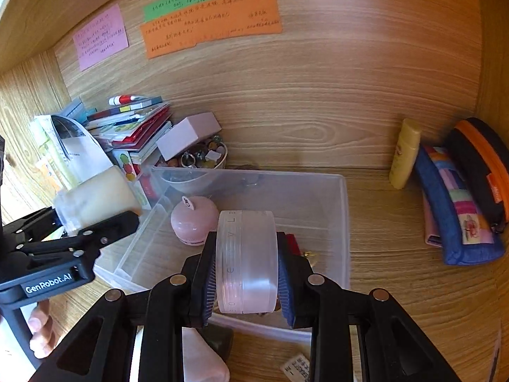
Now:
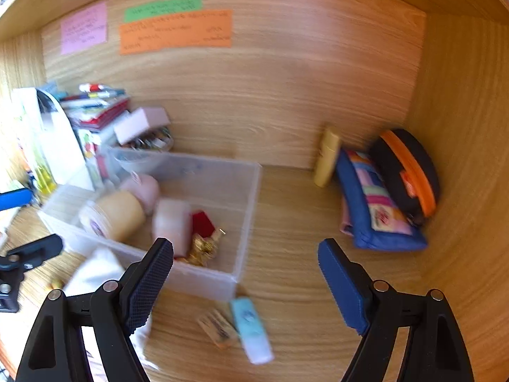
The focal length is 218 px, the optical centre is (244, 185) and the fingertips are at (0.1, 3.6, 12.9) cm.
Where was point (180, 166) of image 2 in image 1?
[240, 180]
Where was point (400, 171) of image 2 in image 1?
[486, 174]
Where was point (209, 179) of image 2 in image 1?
[278, 194]
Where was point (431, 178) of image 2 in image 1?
out of view
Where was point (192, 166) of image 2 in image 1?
[254, 179]
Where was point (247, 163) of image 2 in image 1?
[326, 175]
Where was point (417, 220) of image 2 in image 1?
[500, 227]
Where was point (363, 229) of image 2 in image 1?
[454, 246]
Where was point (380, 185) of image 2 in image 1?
[463, 187]
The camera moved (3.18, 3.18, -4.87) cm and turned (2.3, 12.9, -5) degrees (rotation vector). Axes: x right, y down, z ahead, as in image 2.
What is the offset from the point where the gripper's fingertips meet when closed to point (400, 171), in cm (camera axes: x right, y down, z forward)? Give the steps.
In image 1: (486, 174)
Lens distortion: too large to triangulate
Depth ≈ 23.0 cm
Right of the camera ≈ 20.3 cm
Down from the camera ≈ -1.9 cm
From the fingertips = (right, down, depth) − fingertips = (20.3, -1.9, 23.0) − (0.1, 3.6, 12.9) = (20.2, -5.5, 10.1) cm
Between the fingers? no
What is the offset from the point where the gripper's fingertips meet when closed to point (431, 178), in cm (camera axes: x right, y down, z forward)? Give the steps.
In image 1: out of view, so can't triangulate
Depth ≈ 19.7 cm
Right of the camera ≈ 23.5 cm
Down from the camera ≈ -0.9 cm
From the fingertips = (right, down, depth) − fingertips = (23.5, -0.9, 19.7) − (0.1, 3.6, 12.9) = (23.4, -4.5, 6.8) cm
Between the fingers? no
